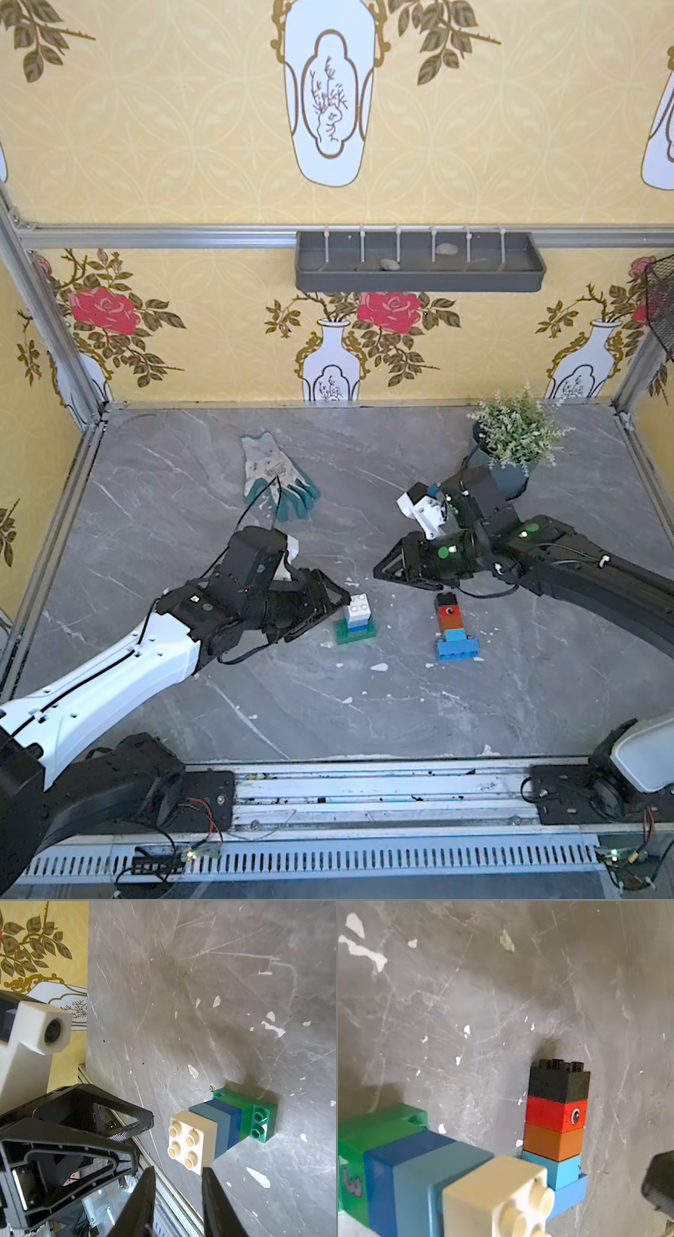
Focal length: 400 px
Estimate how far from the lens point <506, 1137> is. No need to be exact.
Around 11 inches.
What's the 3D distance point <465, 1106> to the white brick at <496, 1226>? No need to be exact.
Around 5 inches.
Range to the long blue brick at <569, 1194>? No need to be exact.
Around 11 inches.
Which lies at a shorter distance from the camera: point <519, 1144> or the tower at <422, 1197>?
The tower at <422, 1197>.
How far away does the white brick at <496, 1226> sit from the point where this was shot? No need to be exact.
Around 4 inches.
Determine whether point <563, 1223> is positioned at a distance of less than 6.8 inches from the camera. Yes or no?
No.
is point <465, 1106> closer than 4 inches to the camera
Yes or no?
No.
